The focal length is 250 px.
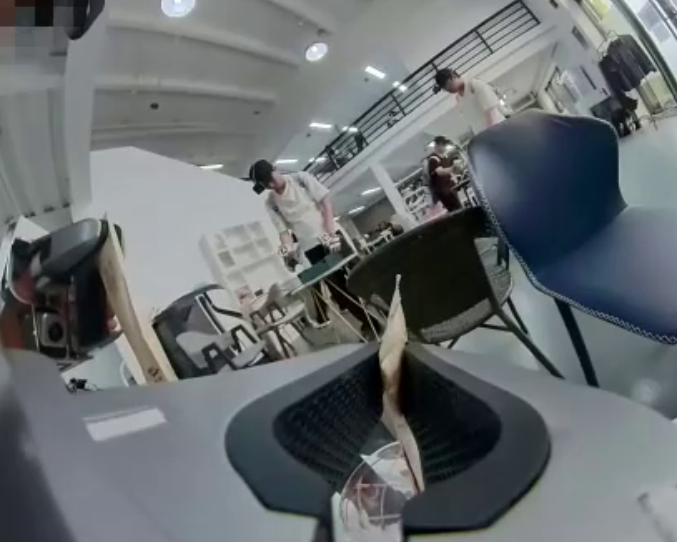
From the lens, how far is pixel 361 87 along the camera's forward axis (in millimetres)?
5677

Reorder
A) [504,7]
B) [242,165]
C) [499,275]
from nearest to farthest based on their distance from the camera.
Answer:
[499,275] < [504,7] < [242,165]

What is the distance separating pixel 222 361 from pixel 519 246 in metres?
1.766

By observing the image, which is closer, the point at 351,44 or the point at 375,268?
the point at 375,268

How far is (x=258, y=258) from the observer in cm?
409.7

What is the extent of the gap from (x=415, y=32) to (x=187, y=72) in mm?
5467

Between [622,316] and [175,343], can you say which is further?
[175,343]

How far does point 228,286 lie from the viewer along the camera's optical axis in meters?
3.602

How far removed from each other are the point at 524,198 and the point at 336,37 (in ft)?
23.580

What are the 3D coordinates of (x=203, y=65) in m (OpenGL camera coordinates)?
(-3.451, 4.517, -4.610)

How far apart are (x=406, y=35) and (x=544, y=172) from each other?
21.370 feet

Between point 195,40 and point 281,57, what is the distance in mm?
2133

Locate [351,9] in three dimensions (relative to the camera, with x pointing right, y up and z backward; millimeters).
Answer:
(-64, 6144, -4138)

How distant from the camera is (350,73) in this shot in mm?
5385

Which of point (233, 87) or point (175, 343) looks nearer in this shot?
point (175, 343)

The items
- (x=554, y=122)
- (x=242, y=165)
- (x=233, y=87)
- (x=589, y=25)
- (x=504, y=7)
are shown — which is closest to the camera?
(x=554, y=122)

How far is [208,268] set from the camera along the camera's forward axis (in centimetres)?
351.4

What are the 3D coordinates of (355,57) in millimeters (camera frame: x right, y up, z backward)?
(158, 5363, -5058)

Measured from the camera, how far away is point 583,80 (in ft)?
8.390

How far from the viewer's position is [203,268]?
3468 millimetres

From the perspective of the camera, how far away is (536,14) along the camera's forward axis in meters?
2.380

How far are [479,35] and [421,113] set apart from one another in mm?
2228

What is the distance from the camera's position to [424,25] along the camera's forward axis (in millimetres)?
3858
